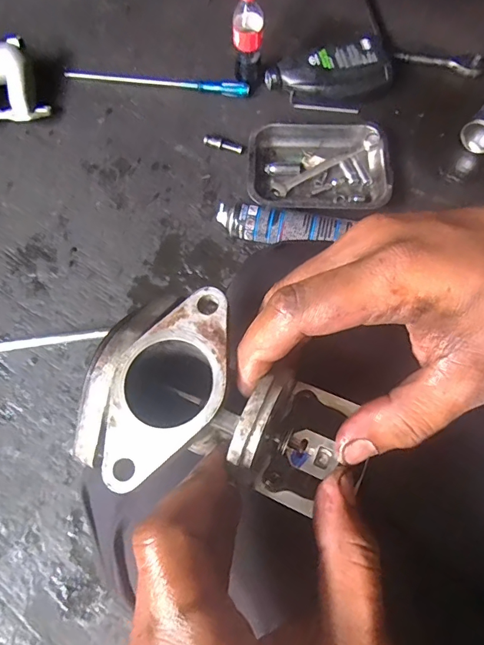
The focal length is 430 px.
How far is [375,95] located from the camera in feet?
2.76

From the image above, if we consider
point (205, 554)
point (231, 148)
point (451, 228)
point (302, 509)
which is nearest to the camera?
point (205, 554)

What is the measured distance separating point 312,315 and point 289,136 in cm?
75.5

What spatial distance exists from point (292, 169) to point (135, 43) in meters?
0.50

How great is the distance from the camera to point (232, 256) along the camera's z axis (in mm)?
784

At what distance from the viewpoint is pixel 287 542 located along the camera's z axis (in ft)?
0.79

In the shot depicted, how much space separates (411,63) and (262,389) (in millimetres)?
951

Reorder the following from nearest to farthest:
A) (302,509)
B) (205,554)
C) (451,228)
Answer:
(205,554) < (451,228) < (302,509)

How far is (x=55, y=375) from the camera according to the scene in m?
0.74

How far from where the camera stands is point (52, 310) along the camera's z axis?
2.534ft

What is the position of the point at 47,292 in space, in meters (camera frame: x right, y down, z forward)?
(-0.350, -0.055, 0.784)

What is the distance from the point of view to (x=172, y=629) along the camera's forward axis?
0.447 feet

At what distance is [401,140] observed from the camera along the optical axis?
847 millimetres

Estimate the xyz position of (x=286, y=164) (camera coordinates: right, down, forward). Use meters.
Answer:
(0.084, -0.298, 0.818)

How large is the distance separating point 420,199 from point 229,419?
2.487ft

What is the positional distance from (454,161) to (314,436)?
32.14 inches

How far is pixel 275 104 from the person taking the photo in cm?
87.6

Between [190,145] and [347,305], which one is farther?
[190,145]

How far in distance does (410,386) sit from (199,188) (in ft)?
2.35

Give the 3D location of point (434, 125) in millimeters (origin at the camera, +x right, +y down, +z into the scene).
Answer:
(370, -381, 838)

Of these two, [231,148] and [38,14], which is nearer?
[231,148]

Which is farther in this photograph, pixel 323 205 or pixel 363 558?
pixel 323 205

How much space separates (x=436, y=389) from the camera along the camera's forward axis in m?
0.18
